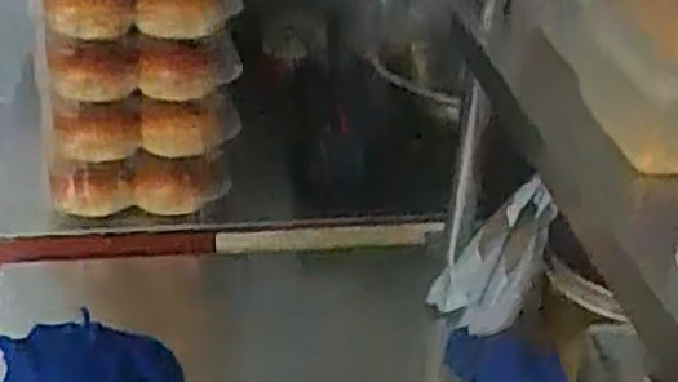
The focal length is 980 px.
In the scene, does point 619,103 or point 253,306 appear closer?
point 619,103

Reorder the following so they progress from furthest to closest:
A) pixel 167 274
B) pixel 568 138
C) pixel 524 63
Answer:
pixel 167 274, pixel 524 63, pixel 568 138

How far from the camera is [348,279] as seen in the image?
4.023 feet

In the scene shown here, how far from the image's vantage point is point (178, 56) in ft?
3.635

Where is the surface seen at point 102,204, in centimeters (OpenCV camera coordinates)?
(-27.5, 1.6, 115.4)

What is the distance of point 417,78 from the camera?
52.19 inches

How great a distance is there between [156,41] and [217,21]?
0.070 m

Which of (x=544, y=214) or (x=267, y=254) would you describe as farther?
(x=267, y=254)

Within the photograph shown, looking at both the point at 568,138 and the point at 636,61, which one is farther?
the point at 568,138

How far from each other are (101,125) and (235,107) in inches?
5.86

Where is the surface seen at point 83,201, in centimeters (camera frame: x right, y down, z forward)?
(-29.4, 1.3, 114.3)

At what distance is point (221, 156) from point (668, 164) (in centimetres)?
56.8

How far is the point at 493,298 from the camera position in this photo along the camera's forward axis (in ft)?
3.389

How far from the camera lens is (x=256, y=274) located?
46.59 inches

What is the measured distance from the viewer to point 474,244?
1075mm

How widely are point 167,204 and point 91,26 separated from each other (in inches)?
8.88

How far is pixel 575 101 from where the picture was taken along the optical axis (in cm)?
89.0

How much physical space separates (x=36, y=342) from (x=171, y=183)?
9.67 inches

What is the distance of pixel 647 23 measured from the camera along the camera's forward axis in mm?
765

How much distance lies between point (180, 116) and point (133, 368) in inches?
11.94

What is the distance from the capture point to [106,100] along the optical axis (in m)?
1.137

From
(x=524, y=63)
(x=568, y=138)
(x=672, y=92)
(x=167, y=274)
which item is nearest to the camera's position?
(x=672, y=92)

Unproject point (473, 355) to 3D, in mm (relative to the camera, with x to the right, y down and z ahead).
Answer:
(151, 185, 1085)
